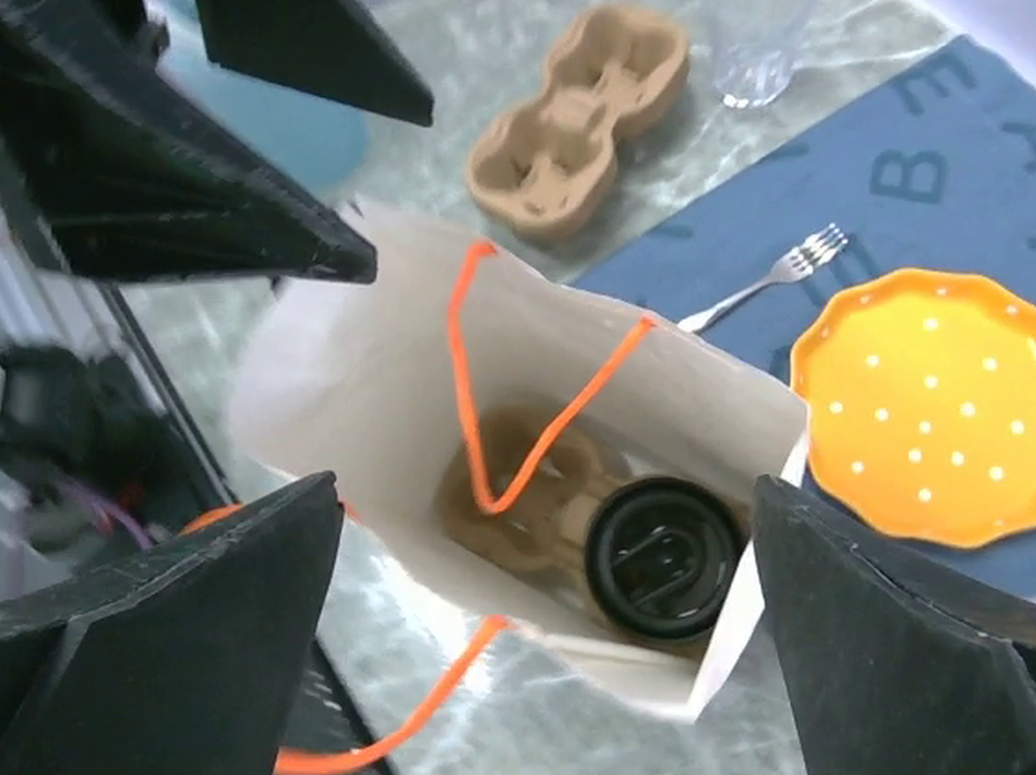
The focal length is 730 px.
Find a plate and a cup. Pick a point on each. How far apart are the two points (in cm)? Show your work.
Plate: at (950, 393), depth ≈ 49.9 cm
Cup: at (761, 6), depth ≈ 64.6 cm
Offset across the image ≈ 36.1 cm
Depth offset = 64.6 - 49.9 = 14.7 cm
Total distance = √(offset across the image² + depth offset²) = √(36.1² + 14.7²) = 39.0 cm
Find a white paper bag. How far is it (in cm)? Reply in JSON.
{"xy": [342, 388], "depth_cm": 33.9}
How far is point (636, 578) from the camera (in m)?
0.380
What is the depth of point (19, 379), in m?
0.471
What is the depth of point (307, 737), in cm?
50.4
